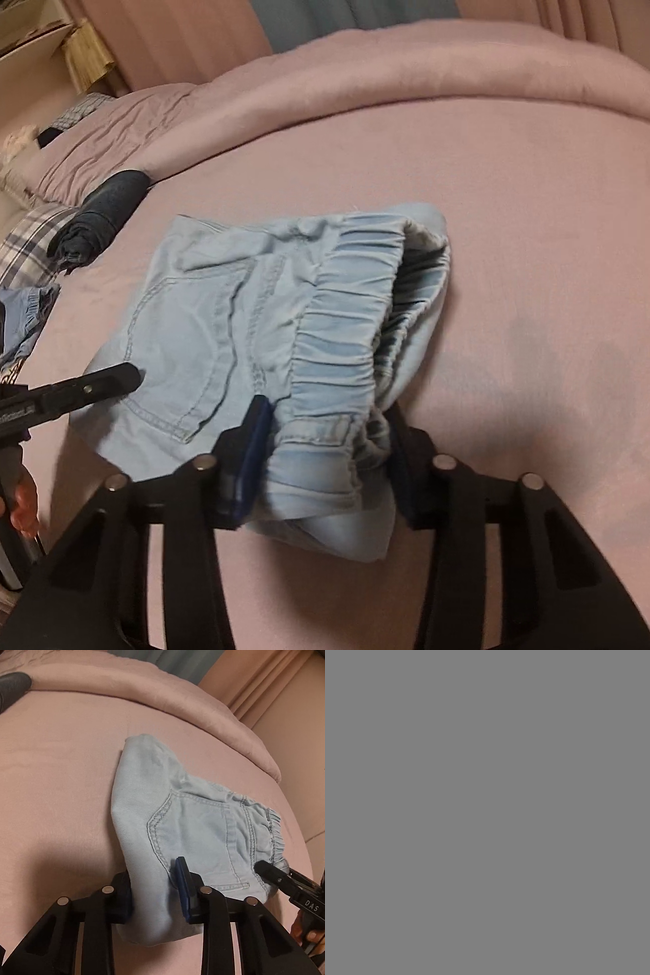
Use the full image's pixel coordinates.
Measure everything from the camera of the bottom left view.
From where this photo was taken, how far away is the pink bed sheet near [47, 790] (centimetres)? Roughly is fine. Around 12 cm
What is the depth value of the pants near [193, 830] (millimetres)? Around 163 mm
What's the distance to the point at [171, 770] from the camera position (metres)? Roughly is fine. Around 0.19 m
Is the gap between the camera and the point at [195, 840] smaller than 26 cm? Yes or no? Yes
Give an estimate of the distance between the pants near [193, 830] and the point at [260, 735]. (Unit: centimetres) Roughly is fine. Around 148 cm
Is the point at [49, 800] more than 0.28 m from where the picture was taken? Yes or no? No
